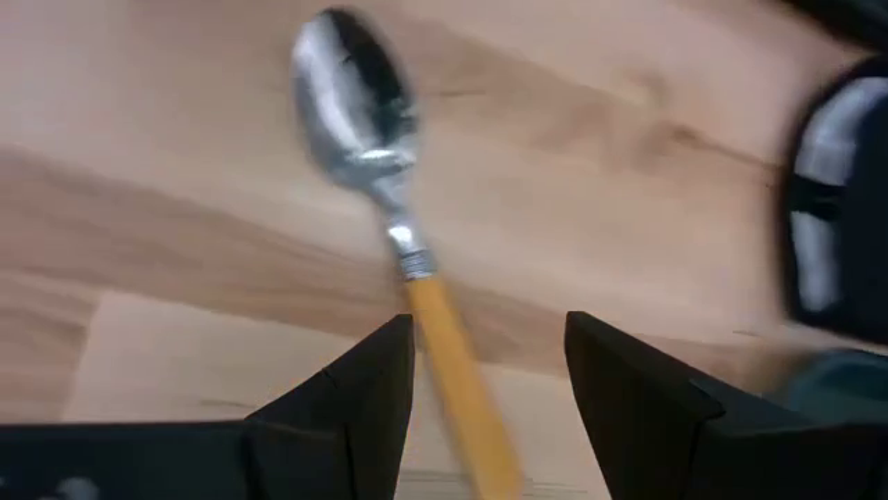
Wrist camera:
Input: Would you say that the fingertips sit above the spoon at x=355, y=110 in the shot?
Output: No
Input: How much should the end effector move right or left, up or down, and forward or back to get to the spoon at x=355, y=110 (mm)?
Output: Left 42 mm, up 49 mm, forward 65 mm
